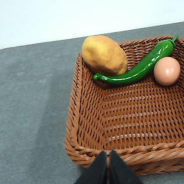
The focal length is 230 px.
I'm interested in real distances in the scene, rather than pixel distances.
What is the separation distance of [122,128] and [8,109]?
21.2 centimetres

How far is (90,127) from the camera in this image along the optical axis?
0.275m

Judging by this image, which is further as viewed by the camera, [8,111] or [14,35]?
[14,35]

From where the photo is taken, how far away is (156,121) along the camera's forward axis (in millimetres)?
305

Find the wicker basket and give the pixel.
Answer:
[164,147]

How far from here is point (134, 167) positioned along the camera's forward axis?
0.220 meters

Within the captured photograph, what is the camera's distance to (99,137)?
28.6 cm

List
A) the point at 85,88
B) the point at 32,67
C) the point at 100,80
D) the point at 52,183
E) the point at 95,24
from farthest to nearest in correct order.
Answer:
the point at 95,24 → the point at 32,67 → the point at 100,80 → the point at 85,88 → the point at 52,183

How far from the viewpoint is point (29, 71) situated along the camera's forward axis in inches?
21.32

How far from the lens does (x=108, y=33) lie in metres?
0.705

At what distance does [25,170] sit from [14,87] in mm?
239

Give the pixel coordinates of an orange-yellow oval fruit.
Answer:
(104, 55)

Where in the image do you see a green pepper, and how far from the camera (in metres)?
(142,67), 0.390 metres

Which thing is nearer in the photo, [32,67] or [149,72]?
[149,72]

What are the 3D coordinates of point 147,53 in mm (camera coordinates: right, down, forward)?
(105, -74, 429)

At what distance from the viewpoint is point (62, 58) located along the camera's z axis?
1.919 feet

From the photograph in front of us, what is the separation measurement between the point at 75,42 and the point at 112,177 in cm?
61.3

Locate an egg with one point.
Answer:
[167, 70]

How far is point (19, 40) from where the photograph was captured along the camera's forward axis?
703 mm

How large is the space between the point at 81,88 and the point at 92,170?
22.0 cm

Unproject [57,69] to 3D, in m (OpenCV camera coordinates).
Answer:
(-0.077, -0.050, 0.524)
